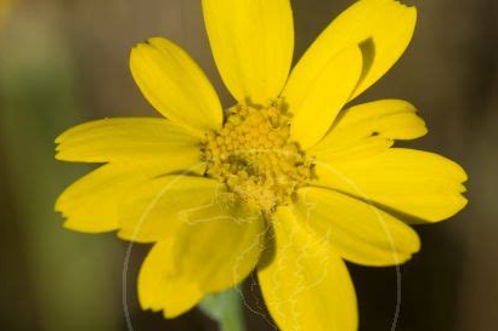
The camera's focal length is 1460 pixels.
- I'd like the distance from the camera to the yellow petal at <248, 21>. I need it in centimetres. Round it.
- approximately 14 centimeters
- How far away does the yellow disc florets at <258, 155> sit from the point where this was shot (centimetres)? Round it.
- approximately 15 centimeters
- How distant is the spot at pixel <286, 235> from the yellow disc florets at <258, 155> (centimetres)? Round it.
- approximately 1 centimeter
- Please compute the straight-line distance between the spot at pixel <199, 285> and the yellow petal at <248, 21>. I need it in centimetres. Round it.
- approximately 3 centimeters
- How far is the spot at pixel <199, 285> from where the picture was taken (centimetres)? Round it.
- approximately 13 centimeters
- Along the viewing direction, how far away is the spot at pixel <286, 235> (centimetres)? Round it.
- approximately 14 centimeters
